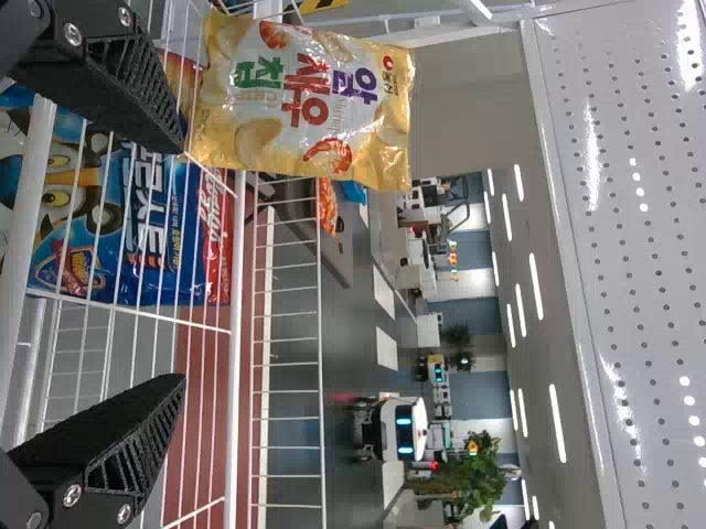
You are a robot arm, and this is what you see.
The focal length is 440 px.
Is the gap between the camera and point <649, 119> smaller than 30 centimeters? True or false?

false

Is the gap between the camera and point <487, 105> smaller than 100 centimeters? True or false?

false

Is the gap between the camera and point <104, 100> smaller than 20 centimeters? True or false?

true

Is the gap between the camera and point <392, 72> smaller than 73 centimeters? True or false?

true

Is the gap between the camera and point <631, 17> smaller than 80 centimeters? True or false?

true

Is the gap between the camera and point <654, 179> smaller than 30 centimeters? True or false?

false

